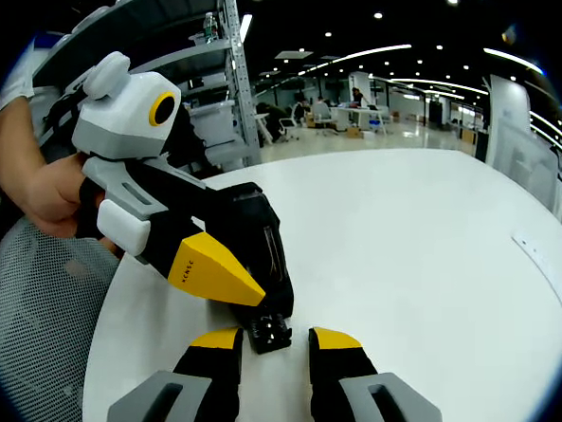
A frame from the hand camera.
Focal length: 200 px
Input: Is point <246, 179> or is point <139, 315> the farther one from the camera?
a. point <139, 315> b. point <246, 179>
Output: b
Input: How much more remote from the camera is point <281, 114> than point <154, 329>?
a. 50.7 inches b. 172.7 inches c. 93.6 inches
Output: b
Input: How far away from the viewer does point <426, 116> sit?
a. 302.7 inches b. 168.5 inches
Output: b
Input: Point <136, 230> is less than 6 inches from camera, true?
a. No b. Yes
Output: b
Input: how far away is point <131, 94> from the camera in this shot
a. 1.6 inches b. 3.0 inches c. 0.9 inches d. 5.5 inches
Output: b
Input: If I drew a straight line from point <136, 230> to point <426, 116>, how long would it be?
a. 499.5 inches b. 138.2 inches c. 262.7 inches
Output: c
